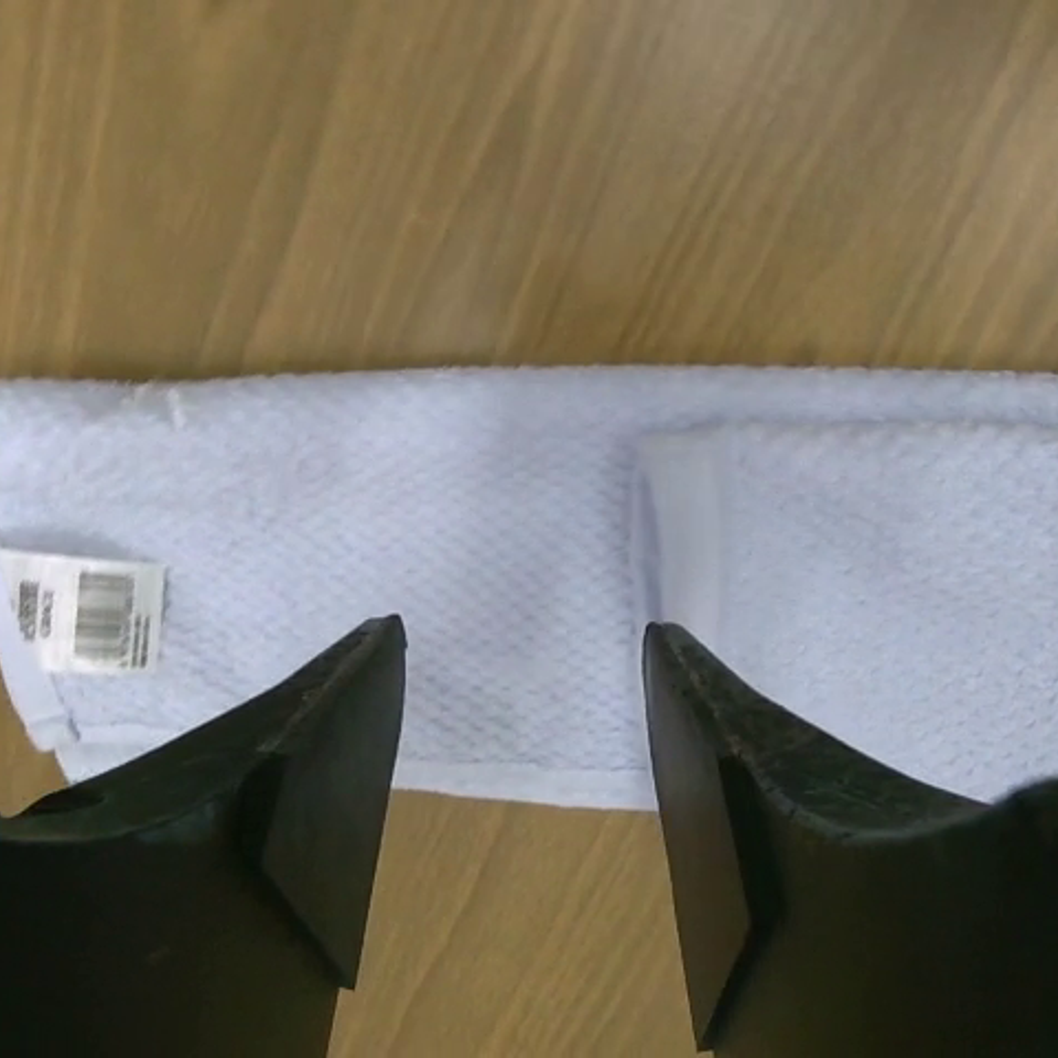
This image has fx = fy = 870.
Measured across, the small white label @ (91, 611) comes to 4cm.
